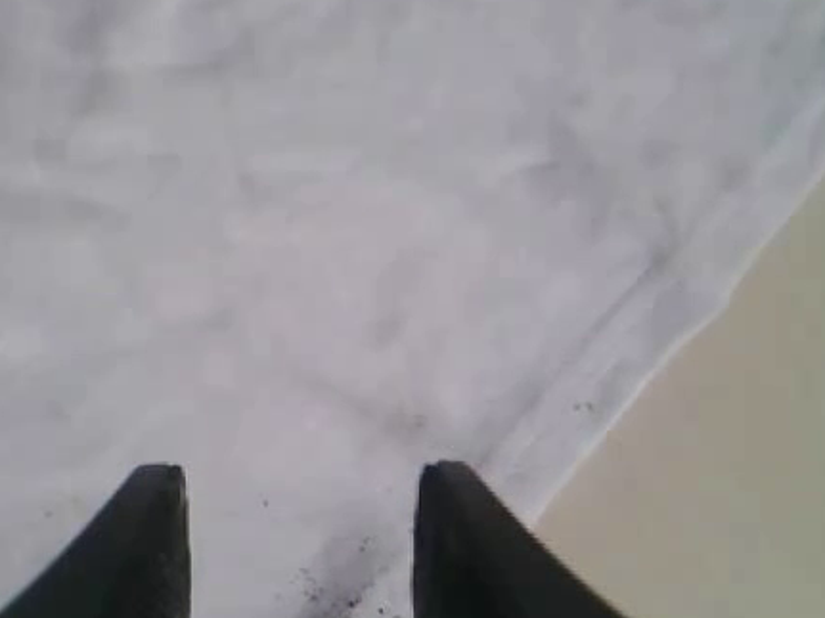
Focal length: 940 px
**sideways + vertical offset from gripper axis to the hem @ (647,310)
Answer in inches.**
right by 3.8in; down by 1.0in

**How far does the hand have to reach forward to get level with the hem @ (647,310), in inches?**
about 5.4in

